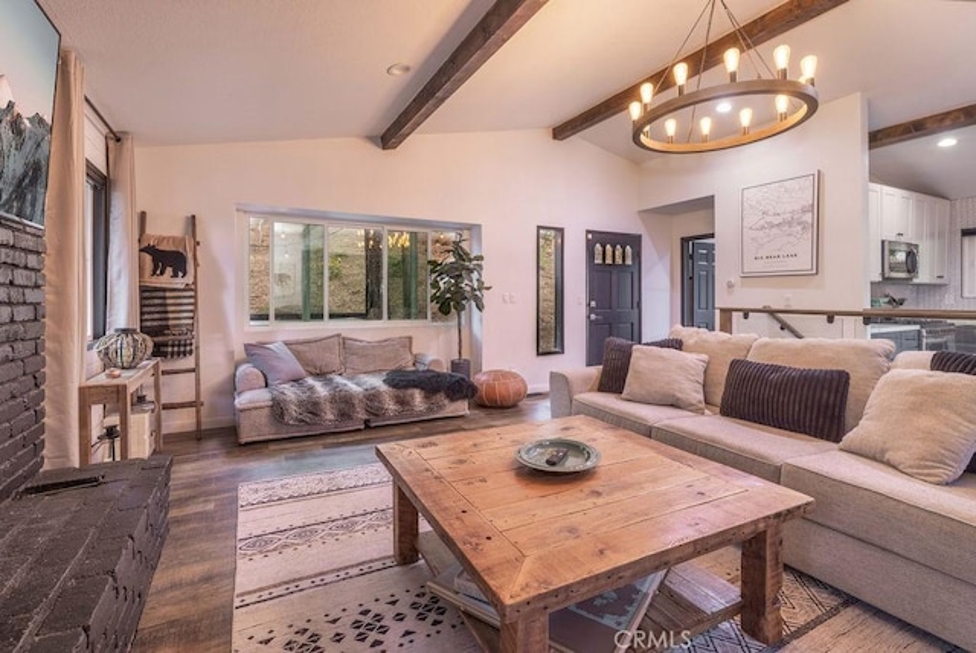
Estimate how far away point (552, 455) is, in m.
1.866
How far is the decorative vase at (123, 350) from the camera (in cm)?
305.7
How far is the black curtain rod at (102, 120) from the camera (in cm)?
323.4
